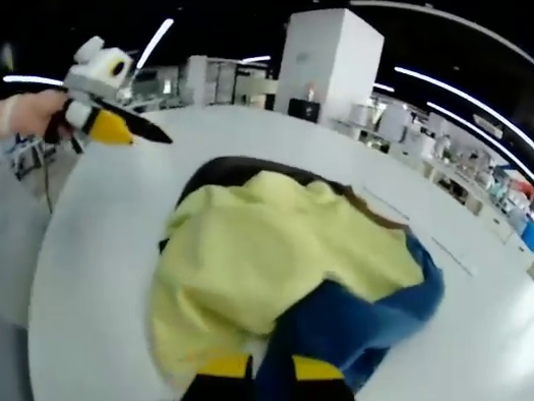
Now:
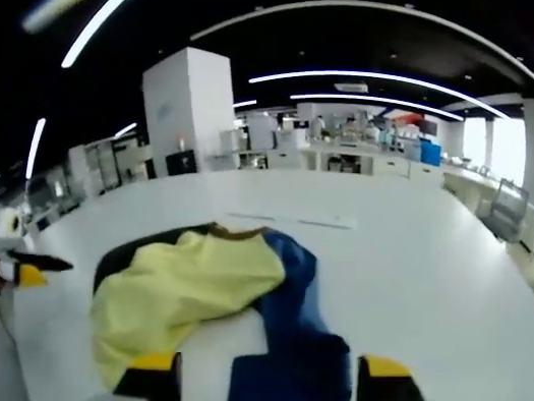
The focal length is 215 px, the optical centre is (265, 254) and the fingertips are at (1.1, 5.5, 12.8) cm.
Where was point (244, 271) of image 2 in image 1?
[378, 263]
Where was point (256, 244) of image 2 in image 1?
[397, 241]
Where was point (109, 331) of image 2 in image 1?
[197, 274]
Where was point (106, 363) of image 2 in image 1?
[169, 322]
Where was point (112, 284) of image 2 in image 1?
[216, 200]
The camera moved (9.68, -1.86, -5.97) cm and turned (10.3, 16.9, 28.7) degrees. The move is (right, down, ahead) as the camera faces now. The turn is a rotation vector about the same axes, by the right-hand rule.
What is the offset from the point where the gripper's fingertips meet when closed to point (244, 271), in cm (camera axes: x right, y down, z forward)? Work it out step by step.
Same point in image 1: (378, 263)
Lens distortion: too large to triangulate
Depth by eye ~ 29.5 cm
Right of the camera = (x - centre x) * depth / focal length = (244 - 265) * 29.5 / 215 = -2.9 cm
Down from the camera = (y - centre y) * depth / focal length = (271 - 254) * 29.5 / 215 = 2.3 cm
From the fingertips = (right, down, depth) - fingertips = (-2.9, 2.3, 29.5) - (1.1, 5.5, 12.8) = (-4.0, -3.2, 16.7) cm
Is that point where the fingertips would close? no
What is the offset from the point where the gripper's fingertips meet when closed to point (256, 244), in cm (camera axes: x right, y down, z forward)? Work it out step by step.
Same point in image 1: (397, 241)
Lens distortion: too large to triangulate
Depth by eye ~ 36.5 cm
Right of the camera = (x - centre x) * depth / focal length = (256 - 265) * 36.5 / 215 = -1.5 cm
Down from the camera = (y - centre y) * depth / focal length = (244 - 254) * 36.5 / 215 = -1.7 cm
From the fingertips = (right, down, depth) - fingertips = (-1.5, -1.7, 36.5) - (1.1, 5.5, 12.8) = (-2.6, -7.2, 23.7) cm
Is that point where the fingertips would close? no
